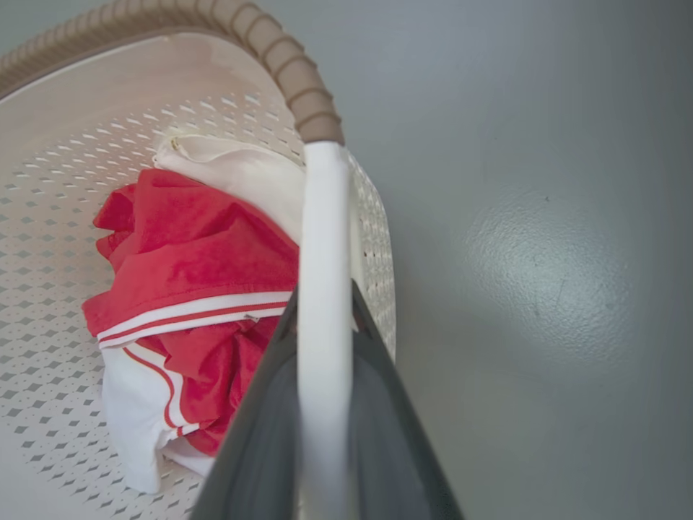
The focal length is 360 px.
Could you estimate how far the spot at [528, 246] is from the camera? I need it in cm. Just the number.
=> 21.9
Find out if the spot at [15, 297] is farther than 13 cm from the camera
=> Yes
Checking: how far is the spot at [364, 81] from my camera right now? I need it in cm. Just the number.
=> 24.3
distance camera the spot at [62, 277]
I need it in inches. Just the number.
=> 9.4
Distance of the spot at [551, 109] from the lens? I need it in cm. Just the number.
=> 21.4
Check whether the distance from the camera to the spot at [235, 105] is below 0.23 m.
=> Yes
